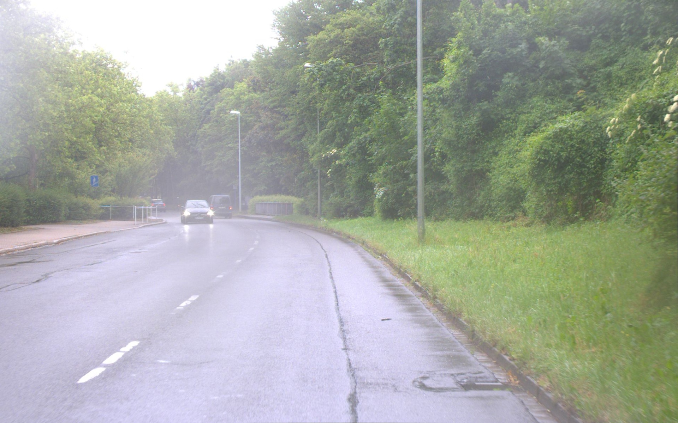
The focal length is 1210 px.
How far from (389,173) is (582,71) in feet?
41.2

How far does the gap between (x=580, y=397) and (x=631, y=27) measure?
34.7 metres

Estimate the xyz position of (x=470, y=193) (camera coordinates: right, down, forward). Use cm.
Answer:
(477, -50, 4319)

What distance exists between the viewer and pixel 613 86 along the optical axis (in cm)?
3921

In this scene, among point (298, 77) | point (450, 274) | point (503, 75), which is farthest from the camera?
point (298, 77)

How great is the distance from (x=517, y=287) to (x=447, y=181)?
29932mm

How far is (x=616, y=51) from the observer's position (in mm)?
40448

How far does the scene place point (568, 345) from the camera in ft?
32.4

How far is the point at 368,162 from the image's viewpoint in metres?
60.2

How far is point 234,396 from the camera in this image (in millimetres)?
9259

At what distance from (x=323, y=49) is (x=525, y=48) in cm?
2633

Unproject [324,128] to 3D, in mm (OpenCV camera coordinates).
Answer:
(-686, -4335, 66978)

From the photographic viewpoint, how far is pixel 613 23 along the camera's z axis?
41348 mm

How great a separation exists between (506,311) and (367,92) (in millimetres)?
51677

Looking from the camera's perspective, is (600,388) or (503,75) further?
(503,75)

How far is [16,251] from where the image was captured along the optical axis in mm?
37755

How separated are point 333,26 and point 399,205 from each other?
67.2 feet

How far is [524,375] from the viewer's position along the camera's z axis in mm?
10219

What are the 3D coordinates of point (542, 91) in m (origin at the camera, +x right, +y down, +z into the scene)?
(6.74, -3.77, 39.64)

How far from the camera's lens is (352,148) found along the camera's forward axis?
61.4 m

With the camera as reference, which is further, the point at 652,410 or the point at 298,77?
the point at 298,77

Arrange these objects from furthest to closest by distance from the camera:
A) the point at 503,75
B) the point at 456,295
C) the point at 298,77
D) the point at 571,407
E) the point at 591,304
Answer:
the point at 298,77, the point at 503,75, the point at 456,295, the point at 591,304, the point at 571,407

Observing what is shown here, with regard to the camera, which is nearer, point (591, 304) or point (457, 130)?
point (591, 304)
